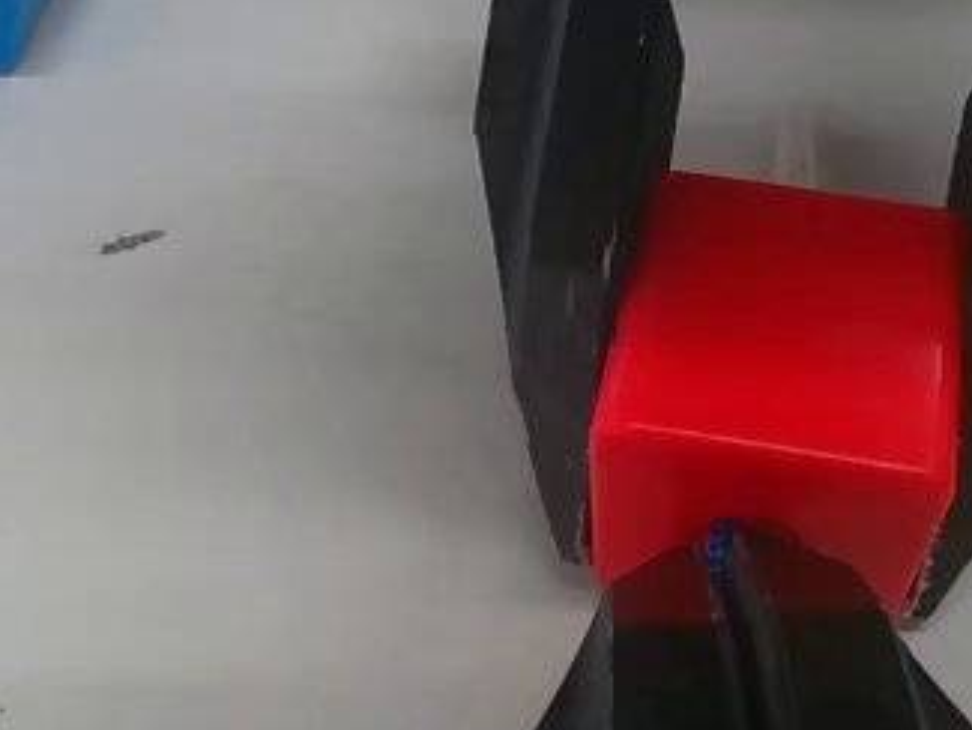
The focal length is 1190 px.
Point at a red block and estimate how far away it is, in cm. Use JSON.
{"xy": [782, 357], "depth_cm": 9.8}
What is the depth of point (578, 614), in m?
0.117
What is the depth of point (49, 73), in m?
0.172
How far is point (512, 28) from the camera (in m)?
0.102
